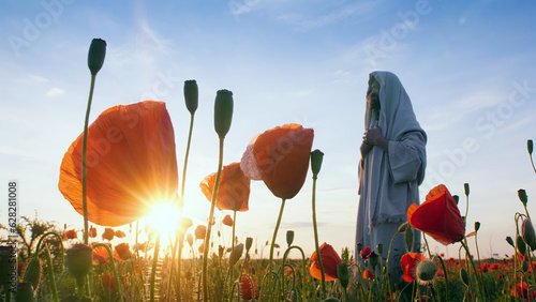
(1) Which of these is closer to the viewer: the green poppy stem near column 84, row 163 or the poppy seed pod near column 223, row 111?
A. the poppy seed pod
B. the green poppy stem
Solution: B
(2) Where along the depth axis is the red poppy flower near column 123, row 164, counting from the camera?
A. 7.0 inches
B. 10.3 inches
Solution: B
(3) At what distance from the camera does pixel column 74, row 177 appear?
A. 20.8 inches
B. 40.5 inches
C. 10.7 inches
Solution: C
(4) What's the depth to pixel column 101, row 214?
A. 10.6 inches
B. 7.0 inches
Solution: A
